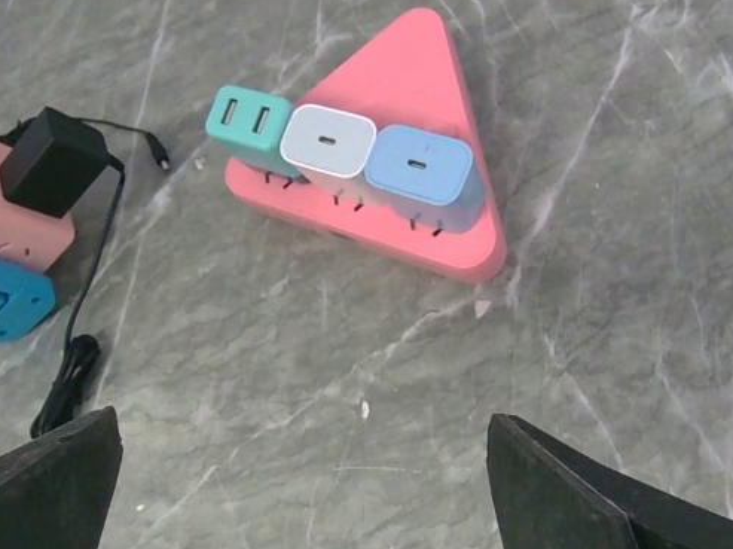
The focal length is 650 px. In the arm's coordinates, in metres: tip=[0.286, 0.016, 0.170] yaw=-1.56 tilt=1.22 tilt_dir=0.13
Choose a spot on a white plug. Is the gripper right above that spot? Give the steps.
White plug: pixel (327, 140)
Going straight down, the gripper lands at: (429, 498)
Offset right in the image ≈ -0.021 m
Offset up in the image ≈ 0.142 m
Image right, in the arm's axes = (cos(yaw), sin(yaw)) = (cos(-1.56), sin(-1.56)) = (0.011, -1.000)
Image up, in the arm's axes = (-sin(yaw), cos(yaw)) = (1.000, 0.011)
Move = offset right × image right + offset up × image up = -0.021 × (0.011, -1.000) + 0.142 × (1.000, 0.011) = (0.142, 0.023) m
New position = tip + move = (0.286, 0.016) + (0.142, 0.023) = (0.428, 0.039) m
Distance to move = √(0.142² + 0.023²) = 0.144 m
Lined up (within 0.02 m)? 0.144 ≥ 0.02, so no
